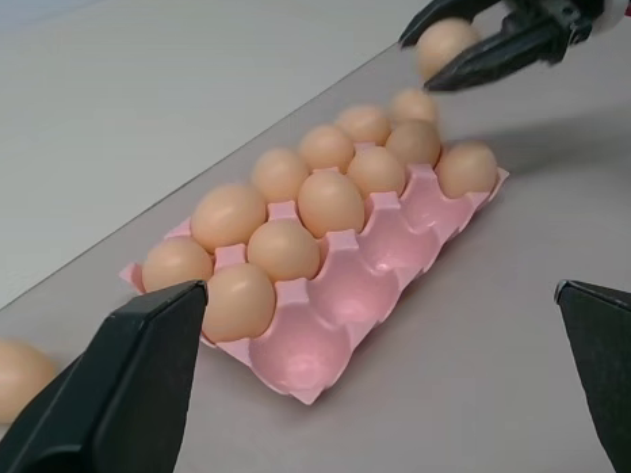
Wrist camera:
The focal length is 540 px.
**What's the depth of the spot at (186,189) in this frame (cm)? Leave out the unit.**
40.1

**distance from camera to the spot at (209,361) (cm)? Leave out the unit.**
28.5

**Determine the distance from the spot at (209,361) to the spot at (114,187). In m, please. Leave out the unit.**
0.183

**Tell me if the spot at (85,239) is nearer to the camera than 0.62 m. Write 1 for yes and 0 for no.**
1

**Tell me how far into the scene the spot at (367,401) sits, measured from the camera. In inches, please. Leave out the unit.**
10.2

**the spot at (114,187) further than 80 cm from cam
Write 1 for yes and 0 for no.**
0

